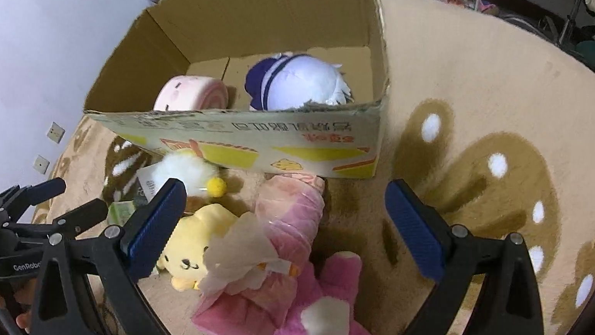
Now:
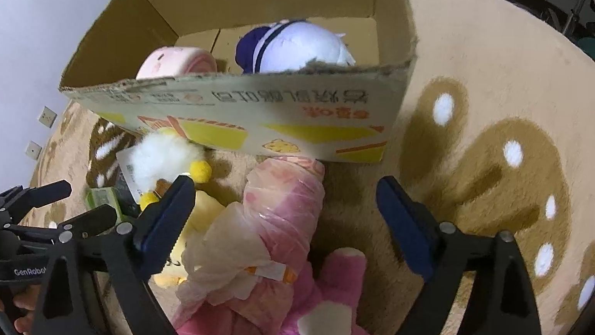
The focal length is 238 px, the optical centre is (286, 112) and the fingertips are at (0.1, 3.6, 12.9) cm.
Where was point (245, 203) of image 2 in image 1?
[257, 212]
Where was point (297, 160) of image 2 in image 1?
[300, 177]
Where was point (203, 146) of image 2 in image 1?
[218, 165]
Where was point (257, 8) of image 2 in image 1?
[263, 39]
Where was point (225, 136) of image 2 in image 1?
[239, 156]
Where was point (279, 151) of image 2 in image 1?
[285, 169]
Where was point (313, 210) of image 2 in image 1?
[314, 218]
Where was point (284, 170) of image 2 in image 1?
[289, 184]
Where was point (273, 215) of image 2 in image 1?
[280, 222]
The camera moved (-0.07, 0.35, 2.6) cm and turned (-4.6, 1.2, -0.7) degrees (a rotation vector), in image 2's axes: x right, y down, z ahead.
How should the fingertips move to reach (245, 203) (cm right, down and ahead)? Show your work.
In image 1: (257, 212)
Lens distortion: too large to triangulate
Depth ~ 12.0 cm
Right of the camera ~ -2.2 cm
Down from the camera ~ 4.9 cm
Offset = (right, down, depth) - fingertips = (-2.2, 4.9, 12.0) - (0.1, 3.6, 12.9) = (-2.3, 1.3, -0.9) cm
Between the fingers? maybe
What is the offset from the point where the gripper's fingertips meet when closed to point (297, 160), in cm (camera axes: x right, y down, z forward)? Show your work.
In image 1: (300, 177)
Lens distortion: small
Without the rotation = (300, 177) rotated by (4.6, -1.2, 0.7) degrees = (294, 157)
Disparity in x = 294 - 297 = -3 px, too small to triangulate
Depth ~ 15.6 cm
Right of the camera = (x - centre x) * depth / focal length = (297 - 286) * 15.6 / 238 = 0.7 cm
Down from the camera = (y - centre y) * depth / focal length = (160 - 112) * 15.6 / 238 = 3.1 cm
Offset = (right, down, depth) - fingertips = (0.7, 3.1, 15.6) - (0.1, 3.6, 12.9) = (0.6, -0.5, 2.7) cm
Between the fingers? no
